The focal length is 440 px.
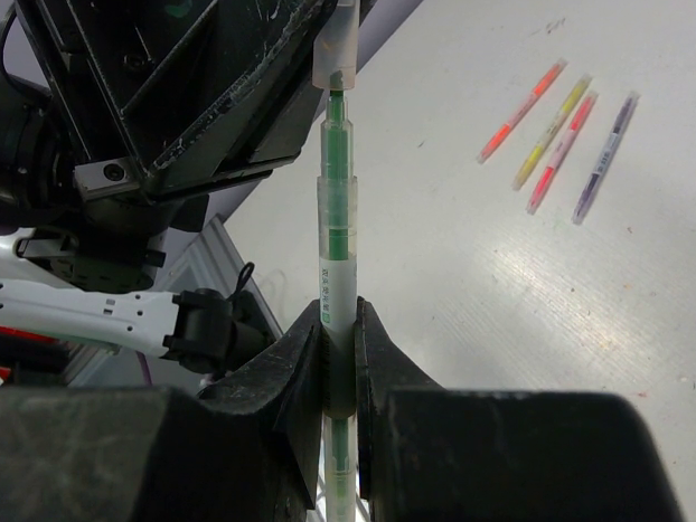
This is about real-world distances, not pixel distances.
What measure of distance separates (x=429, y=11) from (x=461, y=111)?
22.8 centimetres

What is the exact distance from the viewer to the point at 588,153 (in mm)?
449

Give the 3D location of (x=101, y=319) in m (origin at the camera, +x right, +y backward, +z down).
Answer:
(-0.245, -0.439, 0.058)

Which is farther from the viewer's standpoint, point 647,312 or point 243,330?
point 243,330

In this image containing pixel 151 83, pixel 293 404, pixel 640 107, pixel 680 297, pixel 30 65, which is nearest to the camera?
pixel 293 404

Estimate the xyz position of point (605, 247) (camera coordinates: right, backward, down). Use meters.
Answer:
(0.243, -0.407, -0.013)

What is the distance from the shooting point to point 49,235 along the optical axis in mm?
261

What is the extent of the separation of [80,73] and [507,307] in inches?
15.74

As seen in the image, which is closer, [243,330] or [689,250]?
[689,250]

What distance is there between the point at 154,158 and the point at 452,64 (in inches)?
22.44

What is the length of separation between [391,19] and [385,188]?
12.88 inches

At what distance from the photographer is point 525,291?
435 mm

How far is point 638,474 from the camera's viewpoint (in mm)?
30

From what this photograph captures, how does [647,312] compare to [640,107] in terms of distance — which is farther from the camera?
[640,107]

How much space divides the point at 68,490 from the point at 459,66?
65.8 cm

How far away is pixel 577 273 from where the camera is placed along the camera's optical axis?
0.412m

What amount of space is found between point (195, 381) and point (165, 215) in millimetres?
498

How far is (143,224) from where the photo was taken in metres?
0.236

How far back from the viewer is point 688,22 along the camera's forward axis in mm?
441

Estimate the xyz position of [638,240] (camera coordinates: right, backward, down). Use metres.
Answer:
(0.266, -0.393, -0.018)

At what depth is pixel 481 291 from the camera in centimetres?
46.0

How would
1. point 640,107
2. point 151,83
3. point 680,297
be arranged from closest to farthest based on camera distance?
point 151,83
point 680,297
point 640,107

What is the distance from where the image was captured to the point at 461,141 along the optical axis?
548 mm
